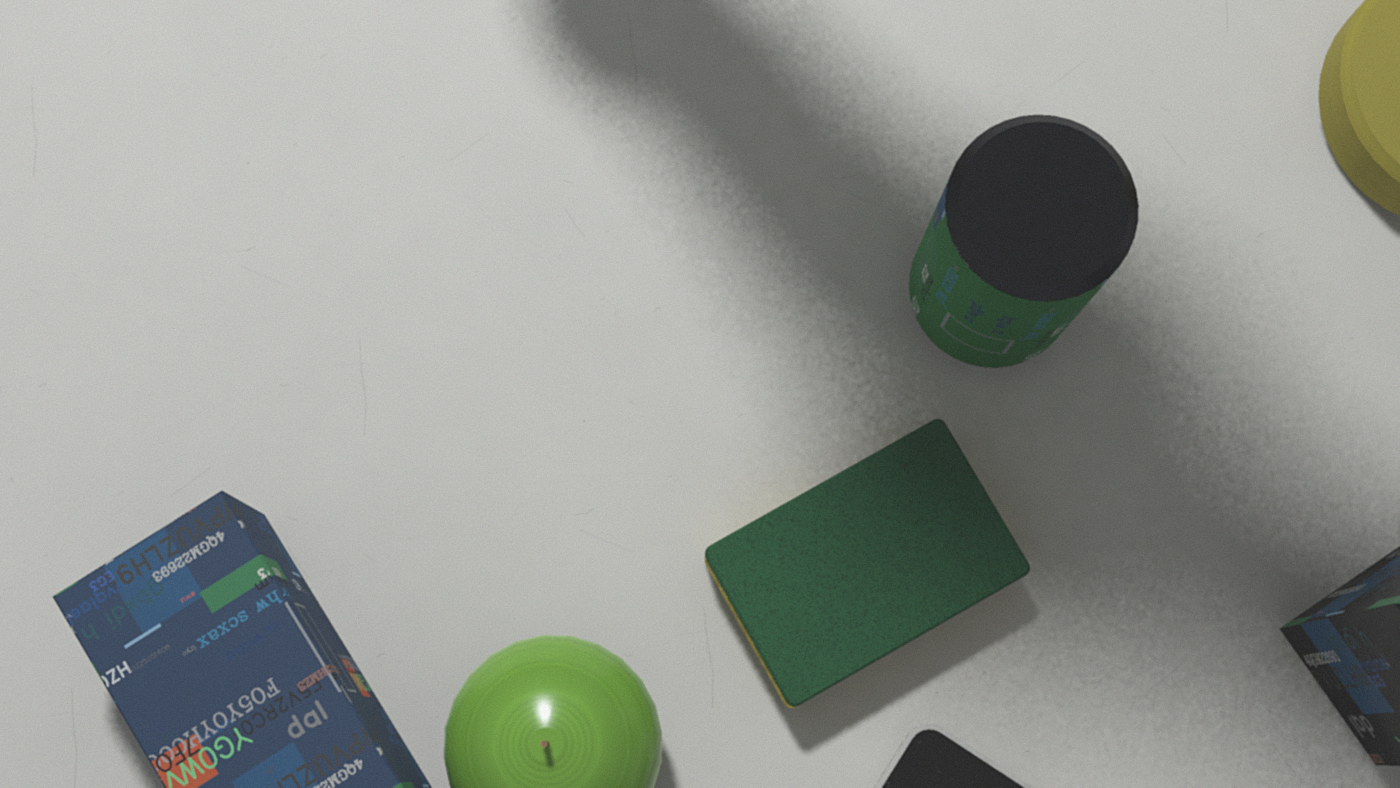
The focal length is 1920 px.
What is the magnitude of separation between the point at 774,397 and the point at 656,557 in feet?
0.259

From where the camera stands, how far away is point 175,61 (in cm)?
78.9

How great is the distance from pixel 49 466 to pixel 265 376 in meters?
0.091

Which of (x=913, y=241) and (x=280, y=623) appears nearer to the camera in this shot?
(x=280, y=623)

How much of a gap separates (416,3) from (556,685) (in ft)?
0.974

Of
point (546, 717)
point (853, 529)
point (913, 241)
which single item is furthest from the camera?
point (913, 241)

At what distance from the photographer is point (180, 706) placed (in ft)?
2.199

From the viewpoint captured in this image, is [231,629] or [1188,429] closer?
[231,629]

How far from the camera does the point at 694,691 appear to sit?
742 mm

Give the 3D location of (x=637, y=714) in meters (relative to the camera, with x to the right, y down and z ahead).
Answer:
(-0.022, 0.114, 0.682)

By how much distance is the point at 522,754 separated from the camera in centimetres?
66.6

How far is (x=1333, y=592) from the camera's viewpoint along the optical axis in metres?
0.746

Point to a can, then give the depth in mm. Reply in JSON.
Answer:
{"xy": [1022, 239], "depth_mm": 650}

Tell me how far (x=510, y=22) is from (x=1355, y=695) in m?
0.423

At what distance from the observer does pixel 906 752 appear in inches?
28.74

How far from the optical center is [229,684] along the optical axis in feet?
2.204

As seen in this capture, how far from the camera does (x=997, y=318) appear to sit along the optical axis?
2.244 ft

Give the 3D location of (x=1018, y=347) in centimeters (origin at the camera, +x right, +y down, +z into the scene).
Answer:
(12.0, -1.8, 72.5)
